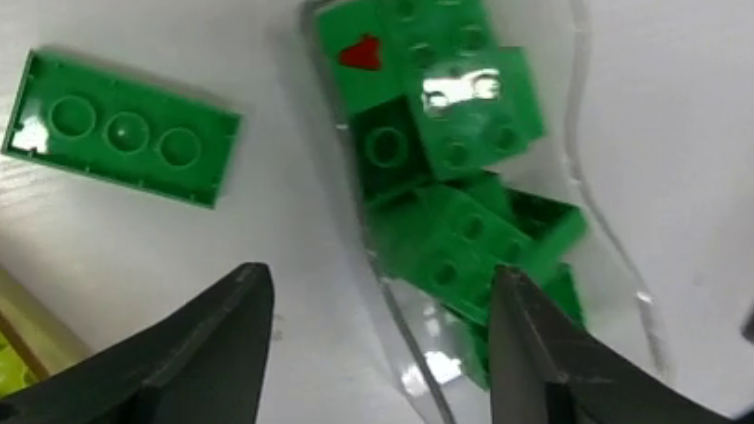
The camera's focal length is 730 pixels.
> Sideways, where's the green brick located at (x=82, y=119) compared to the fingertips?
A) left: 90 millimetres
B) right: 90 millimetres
A
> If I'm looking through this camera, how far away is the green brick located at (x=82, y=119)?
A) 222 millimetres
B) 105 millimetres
A
